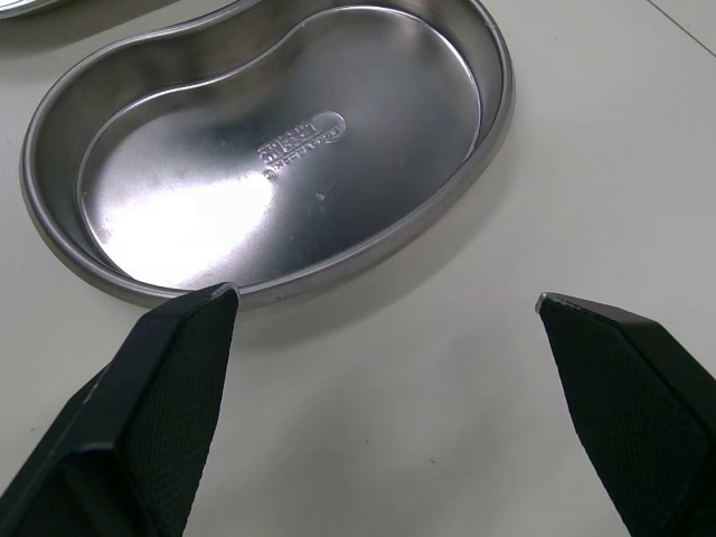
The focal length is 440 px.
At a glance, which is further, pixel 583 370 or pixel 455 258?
pixel 455 258

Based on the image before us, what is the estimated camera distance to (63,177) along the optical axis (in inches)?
5.76

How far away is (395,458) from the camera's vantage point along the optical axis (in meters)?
0.129

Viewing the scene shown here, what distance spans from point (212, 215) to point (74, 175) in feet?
0.162

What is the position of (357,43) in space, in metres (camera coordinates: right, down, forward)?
(0.000, -0.099, 0.187)

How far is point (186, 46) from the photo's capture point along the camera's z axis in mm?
168

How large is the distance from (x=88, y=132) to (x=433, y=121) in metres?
0.132

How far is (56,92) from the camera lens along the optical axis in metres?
0.145

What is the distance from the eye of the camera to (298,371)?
138mm

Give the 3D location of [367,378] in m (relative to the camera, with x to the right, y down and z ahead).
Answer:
(0.003, 0.034, 0.139)

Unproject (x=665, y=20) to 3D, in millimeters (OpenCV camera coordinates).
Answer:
(147, -120, 206)

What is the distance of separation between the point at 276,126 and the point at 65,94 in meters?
0.072

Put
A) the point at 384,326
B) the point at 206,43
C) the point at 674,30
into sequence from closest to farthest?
1. the point at 384,326
2. the point at 206,43
3. the point at 674,30

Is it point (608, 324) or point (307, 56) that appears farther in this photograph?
point (307, 56)

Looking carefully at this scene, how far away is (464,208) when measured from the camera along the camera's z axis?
16.5 cm

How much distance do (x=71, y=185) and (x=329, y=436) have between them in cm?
12.2

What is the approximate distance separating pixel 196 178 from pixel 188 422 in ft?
0.377

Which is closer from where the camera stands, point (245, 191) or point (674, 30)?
point (245, 191)

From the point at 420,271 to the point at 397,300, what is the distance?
1.4 cm

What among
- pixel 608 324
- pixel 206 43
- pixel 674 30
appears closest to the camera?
pixel 608 324

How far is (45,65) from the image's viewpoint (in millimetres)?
172

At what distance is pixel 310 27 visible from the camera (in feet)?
0.614

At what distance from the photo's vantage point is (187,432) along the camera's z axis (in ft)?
0.230
